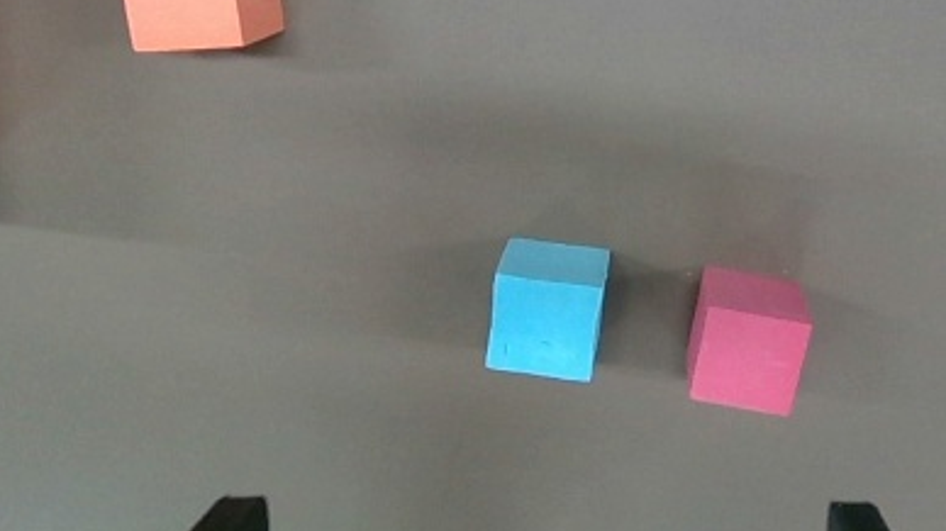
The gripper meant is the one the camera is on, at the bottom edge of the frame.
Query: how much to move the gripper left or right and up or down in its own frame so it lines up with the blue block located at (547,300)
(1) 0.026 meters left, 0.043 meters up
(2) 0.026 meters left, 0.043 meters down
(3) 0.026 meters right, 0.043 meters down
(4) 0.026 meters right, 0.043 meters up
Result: 2
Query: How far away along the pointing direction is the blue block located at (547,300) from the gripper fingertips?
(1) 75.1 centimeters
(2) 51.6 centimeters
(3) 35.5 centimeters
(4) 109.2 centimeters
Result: 3
